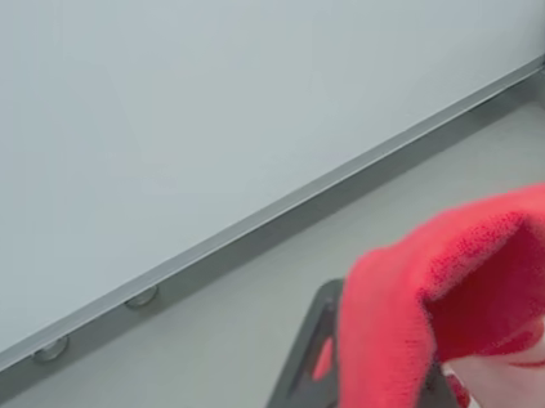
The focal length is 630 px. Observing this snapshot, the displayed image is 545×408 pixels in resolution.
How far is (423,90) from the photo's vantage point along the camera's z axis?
681 mm

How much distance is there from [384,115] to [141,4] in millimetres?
289

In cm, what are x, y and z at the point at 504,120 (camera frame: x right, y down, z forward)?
(30.3, -11.0, 79.9)

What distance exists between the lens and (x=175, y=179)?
1.922ft

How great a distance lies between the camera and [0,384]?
0.667 meters

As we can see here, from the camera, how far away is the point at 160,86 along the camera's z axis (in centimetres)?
53.2

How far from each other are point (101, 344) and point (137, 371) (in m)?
0.060

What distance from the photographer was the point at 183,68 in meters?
0.534

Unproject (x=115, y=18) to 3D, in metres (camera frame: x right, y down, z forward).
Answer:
(-0.113, -0.135, 0.488)

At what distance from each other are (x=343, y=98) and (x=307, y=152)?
0.065 meters

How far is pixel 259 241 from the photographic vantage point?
735 millimetres

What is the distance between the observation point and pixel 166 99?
54.2 cm

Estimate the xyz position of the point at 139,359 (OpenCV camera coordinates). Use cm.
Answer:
(-13.4, 16.0, 64.9)

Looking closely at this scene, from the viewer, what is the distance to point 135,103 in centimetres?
52.9

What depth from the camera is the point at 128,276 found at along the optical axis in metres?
0.615

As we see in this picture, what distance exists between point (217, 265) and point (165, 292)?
6.4 cm

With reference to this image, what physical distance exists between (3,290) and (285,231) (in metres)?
0.309
